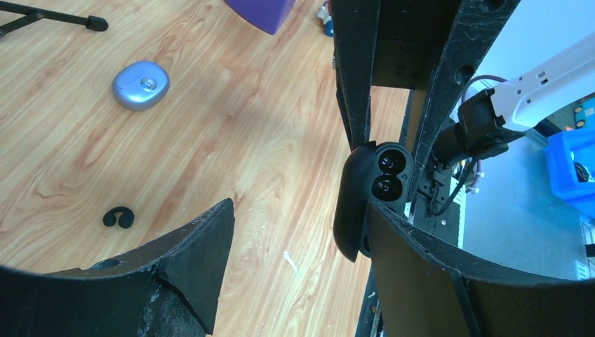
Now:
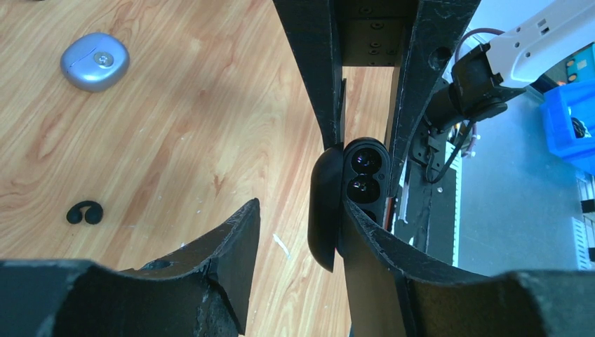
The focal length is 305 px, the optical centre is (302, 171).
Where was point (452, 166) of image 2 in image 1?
[455, 200]
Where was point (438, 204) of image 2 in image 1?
[441, 236]
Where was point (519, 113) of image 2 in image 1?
[523, 154]
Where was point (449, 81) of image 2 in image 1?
[455, 120]
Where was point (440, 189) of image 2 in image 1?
[443, 222]
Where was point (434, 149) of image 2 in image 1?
[439, 183]
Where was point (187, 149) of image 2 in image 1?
[212, 167]
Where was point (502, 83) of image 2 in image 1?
[504, 125]
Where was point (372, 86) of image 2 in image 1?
[383, 120]
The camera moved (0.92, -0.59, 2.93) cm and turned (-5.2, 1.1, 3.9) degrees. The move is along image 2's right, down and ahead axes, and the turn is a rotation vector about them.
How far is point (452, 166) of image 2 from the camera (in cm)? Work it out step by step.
Same point in image 1: (455, 200)
Lens distortion: small
Without the rotation = (455, 200) rotated by (5.2, -1.1, -3.9) degrees = (448, 162)
Parallax in x = 448 - 452 = -4 px, too small to triangulate
Estimated depth: about 51.5 cm
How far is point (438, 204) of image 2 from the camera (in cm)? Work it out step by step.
Same point in image 1: (441, 236)
Lens distortion: small
Without the rotation = (441, 236) rotated by (5.2, -1.1, -3.9) degrees = (435, 198)
Parallax in y = 198 - 204 = -6 px, too small to triangulate
Estimated depth: about 47.2 cm
